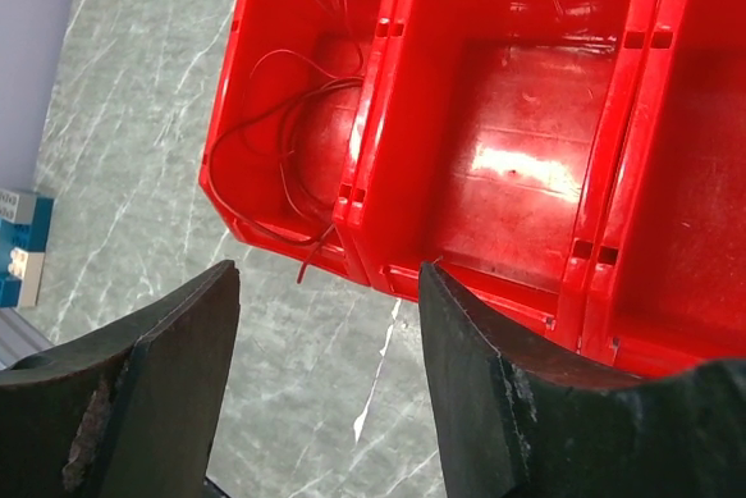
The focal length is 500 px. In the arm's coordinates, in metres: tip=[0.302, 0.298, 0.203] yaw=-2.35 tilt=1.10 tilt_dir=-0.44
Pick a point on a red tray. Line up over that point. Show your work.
Red tray: at (511, 68)
Going straight down, the gripper lands at: (510, 271)
Gap right in the picture: about 0.007 m
Gap up in the picture: about 0.124 m
Picture right, in the arm's axes = (cos(yaw), sin(yaw)) = (cos(-2.35), sin(-2.35)) = (-0.703, -0.711)
Picture up, in the arm's axes = (-sin(yaw), cos(yaw)) = (0.711, -0.703)
Move = gap right * picture right + gap up * picture up = 0.007 * (-0.703, -0.711) + 0.124 * (0.711, -0.703) = (0.083, -0.092) m
Target = tip + move = (0.302, 0.298) + (0.083, -0.092) = (0.385, 0.206) m
Distance to move = sqrt(0.083^2 + (-0.092)^2) = 0.124 m
Lined up already (within 0.02 m)? 0.124 >= 0.02, so no
